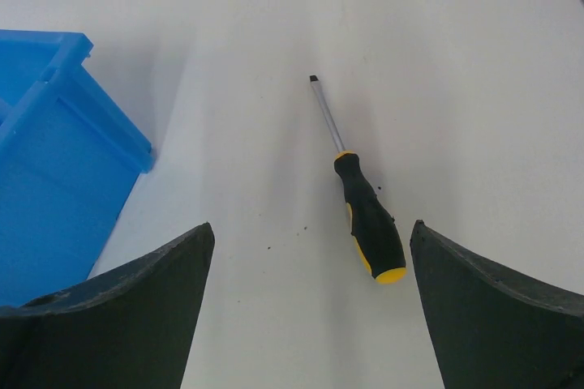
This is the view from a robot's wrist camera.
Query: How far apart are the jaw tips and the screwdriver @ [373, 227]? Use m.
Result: 0.084m
